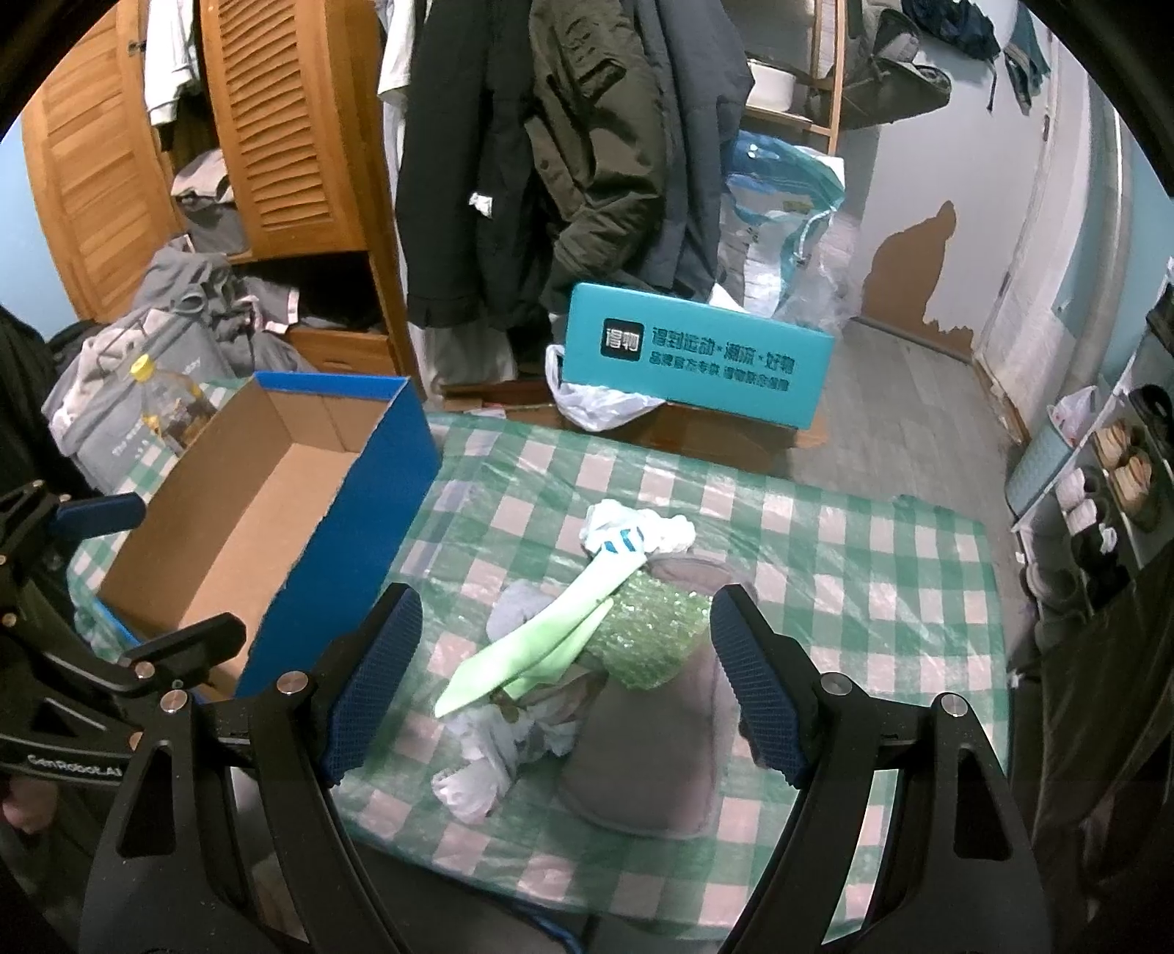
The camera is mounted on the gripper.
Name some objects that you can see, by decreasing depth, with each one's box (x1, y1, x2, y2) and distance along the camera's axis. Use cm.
crumpled white plastic bag: [545, 345, 665, 433], 58.7 cm
black coat: [397, 0, 550, 329], 57.4 cm
blue cardboard box: [563, 284, 834, 429], 54.2 cm
dark green jacket: [526, 0, 666, 314], 44.4 cm
blue cardboard box: [98, 373, 440, 696], 41.5 cm
crumpled white plastic bag: [580, 499, 696, 555], 35.7 cm
green bubble wrap: [586, 572, 711, 690], 28.3 cm
crumpled white plastic bag: [431, 665, 602, 825], 24.6 cm

